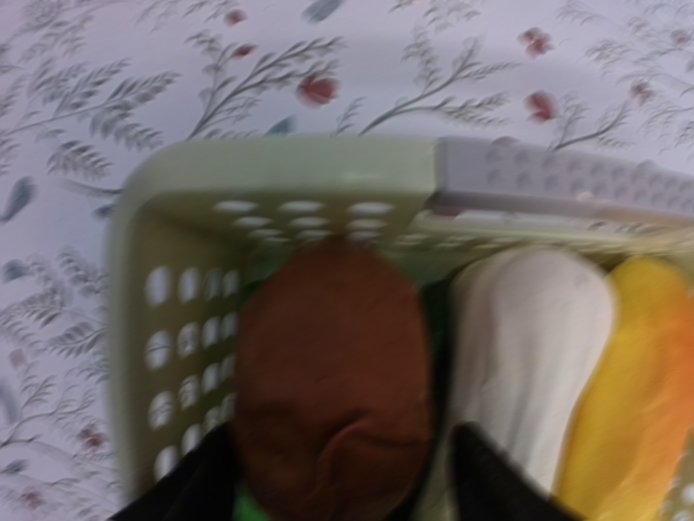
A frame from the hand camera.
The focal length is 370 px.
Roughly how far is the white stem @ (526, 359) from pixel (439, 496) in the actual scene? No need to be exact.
54 mm.

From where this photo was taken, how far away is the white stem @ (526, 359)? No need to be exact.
91 mm.

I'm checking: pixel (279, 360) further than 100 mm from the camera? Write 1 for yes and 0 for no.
0

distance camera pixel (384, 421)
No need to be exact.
81 mm.

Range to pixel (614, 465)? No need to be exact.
81 mm.

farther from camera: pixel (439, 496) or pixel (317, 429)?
Pixel (439, 496).

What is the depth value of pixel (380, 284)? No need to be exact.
91 mm.

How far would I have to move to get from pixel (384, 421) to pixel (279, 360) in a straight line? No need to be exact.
29 mm.

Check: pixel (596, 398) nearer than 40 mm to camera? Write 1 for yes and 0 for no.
0

